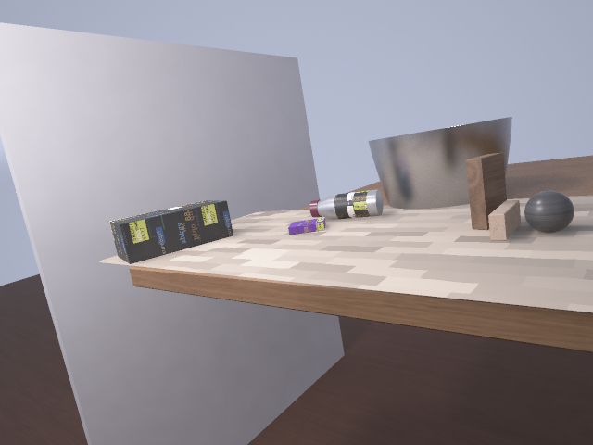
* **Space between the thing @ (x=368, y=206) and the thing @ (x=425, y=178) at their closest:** 28 mm
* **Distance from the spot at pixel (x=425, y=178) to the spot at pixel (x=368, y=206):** 98 mm
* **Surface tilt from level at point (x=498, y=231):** 90 degrees
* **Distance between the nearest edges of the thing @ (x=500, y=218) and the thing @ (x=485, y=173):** 6 mm
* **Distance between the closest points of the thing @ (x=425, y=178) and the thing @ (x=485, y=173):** 115 mm
